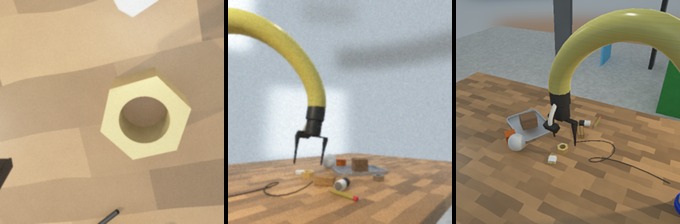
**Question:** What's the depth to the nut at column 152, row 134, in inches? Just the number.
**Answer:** 5.5

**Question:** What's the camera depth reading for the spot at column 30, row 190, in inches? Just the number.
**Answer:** 6.9

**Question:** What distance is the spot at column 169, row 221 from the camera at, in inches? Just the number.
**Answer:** 6.8

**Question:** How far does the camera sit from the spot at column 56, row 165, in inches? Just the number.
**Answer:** 6.6

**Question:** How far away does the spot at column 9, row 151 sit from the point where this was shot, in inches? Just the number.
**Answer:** 6.6

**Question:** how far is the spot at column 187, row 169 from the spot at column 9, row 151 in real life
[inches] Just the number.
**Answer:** 4.3

